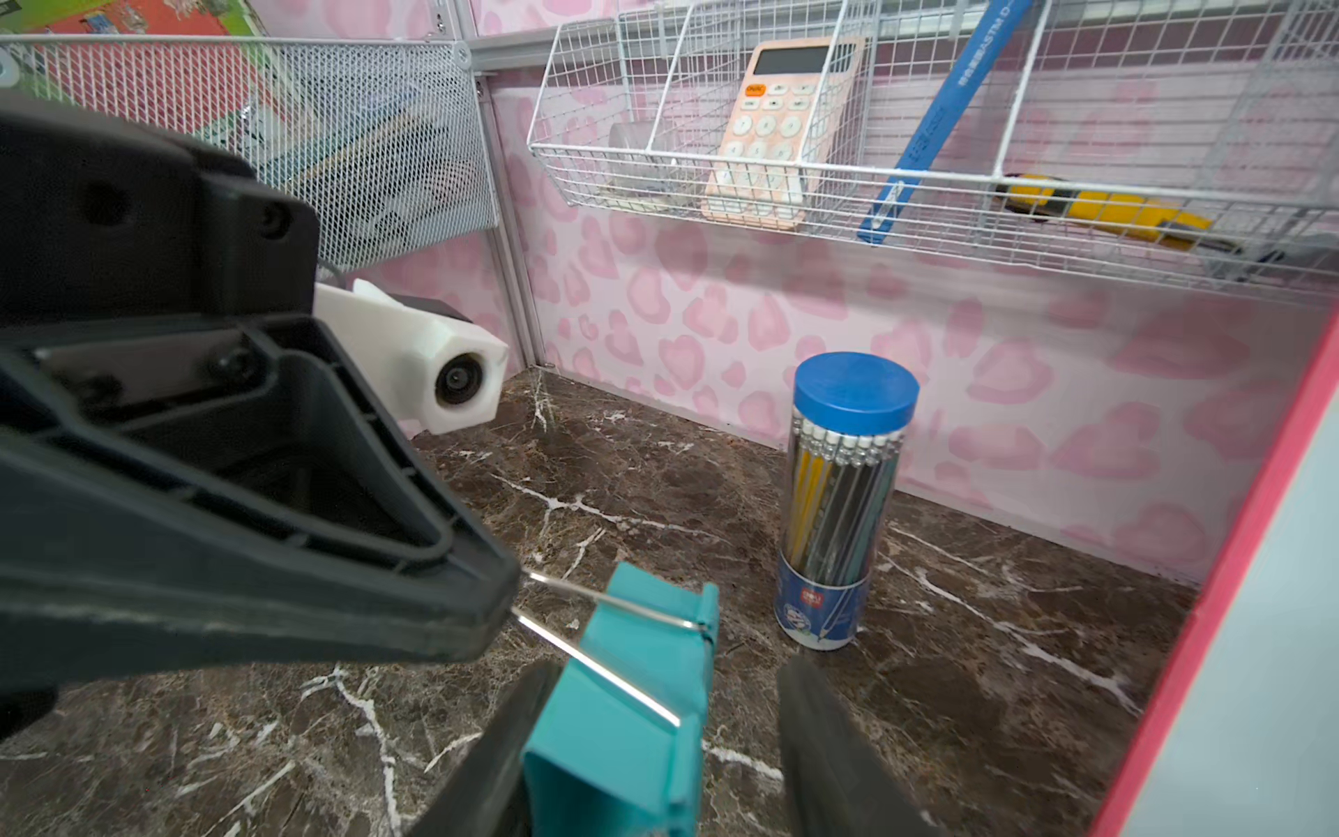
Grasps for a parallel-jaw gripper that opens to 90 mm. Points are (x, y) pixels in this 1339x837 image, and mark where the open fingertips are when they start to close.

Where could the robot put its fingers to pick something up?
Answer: [[775, 412], [928, 439]]

